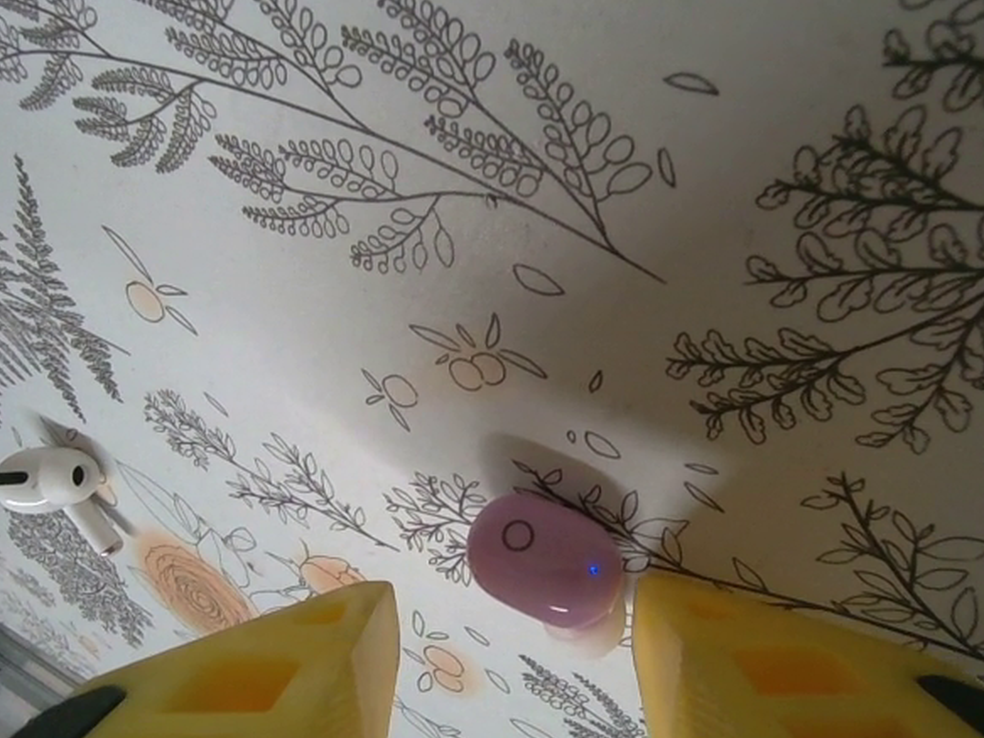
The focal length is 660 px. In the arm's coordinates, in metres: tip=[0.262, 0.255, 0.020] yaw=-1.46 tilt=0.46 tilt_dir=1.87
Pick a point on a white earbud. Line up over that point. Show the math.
White earbud: pixel (39, 480)
Spot straight below the gripper: (516, 608)
Error right in the image ~ -0.118 m
Error up in the image ~ -0.018 m (measured parallel to the ground, though from here the point appears above the landing spot)
Image right, in the arm's axes = (cos(yaw), sin(yaw)) = (cos(-1.46), sin(-1.46)) = (0.111, -0.994)
Image up, in the arm's axes = (-sin(yaw), cos(yaw)) = (0.994, 0.111)
Move = error right * image right + error up * image up = -0.118 * (0.111, -0.994) + (-0.018) * (0.994, 0.111) = (-0.031, 0.115) m
New position = tip + move = (0.262, 0.255) + (-0.031, 0.115) = (0.231, 0.370) m
Length of the move = sqrt((-0.031)**2 + 0.115**2) = 0.119 m
Lined up already (within 0.02 m)? 0.119 >= 0.02, so no
